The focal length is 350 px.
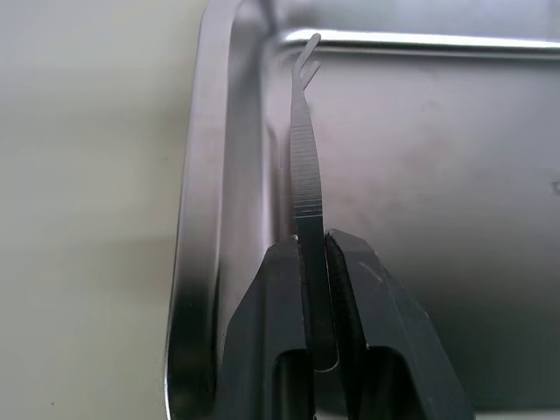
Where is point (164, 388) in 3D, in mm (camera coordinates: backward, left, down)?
(-90, 31, 47)

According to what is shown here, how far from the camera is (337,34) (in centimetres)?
18.4

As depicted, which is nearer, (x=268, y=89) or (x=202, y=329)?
(x=202, y=329)

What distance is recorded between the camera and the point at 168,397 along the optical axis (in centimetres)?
8.7

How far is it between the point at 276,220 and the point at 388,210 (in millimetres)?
47

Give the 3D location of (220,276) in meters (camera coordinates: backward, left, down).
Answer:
(-0.102, 0.018, 0.020)

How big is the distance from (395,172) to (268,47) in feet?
0.284

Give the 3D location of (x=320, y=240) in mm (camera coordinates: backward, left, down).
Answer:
(-87, -10, 8)

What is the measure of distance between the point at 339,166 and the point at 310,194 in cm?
6.1

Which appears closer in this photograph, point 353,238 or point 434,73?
point 353,238

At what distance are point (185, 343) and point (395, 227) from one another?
0.089 metres

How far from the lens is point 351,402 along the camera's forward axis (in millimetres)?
67

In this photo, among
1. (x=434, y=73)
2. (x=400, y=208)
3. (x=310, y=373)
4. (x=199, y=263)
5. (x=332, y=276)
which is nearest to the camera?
(x=310, y=373)

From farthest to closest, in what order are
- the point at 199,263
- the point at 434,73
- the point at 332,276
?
1. the point at 434,73
2. the point at 199,263
3. the point at 332,276

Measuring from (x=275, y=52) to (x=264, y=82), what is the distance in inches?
0.95

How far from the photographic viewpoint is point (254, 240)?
0.121m

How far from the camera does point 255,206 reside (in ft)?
0.420

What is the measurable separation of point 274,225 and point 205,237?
3.2 centimetres

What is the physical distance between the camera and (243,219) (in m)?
0.120

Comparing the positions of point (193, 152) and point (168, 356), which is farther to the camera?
point (193, 152)

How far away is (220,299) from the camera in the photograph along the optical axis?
9.9 cm

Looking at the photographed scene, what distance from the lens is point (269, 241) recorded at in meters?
0.126

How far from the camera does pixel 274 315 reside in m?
0.062
